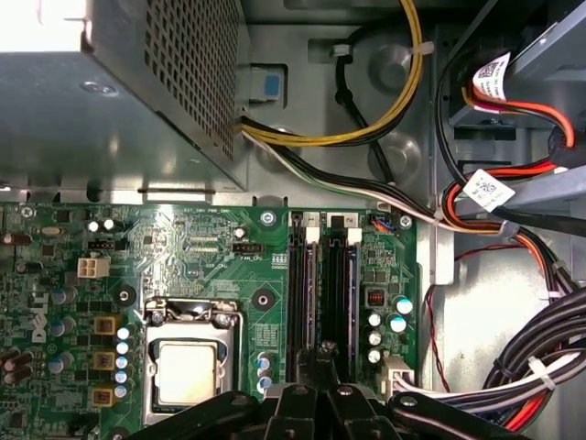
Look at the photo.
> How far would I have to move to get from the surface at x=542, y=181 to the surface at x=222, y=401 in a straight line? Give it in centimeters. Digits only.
11.5
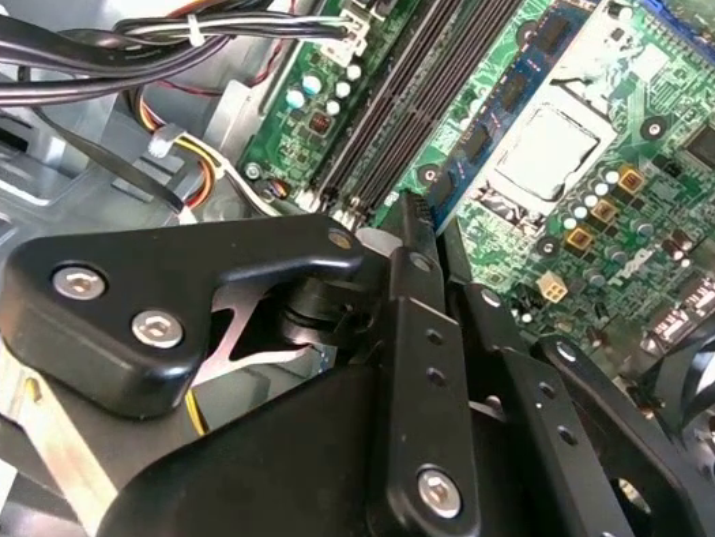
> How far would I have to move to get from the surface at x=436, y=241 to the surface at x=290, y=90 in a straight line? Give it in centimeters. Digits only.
12.2
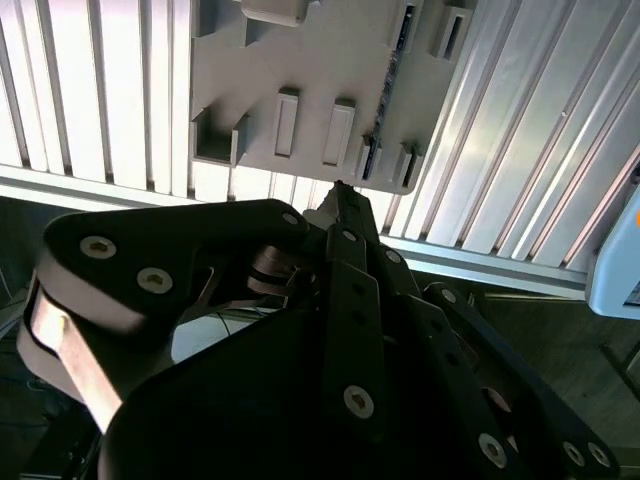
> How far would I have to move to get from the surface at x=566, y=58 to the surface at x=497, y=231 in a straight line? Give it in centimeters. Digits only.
16.4
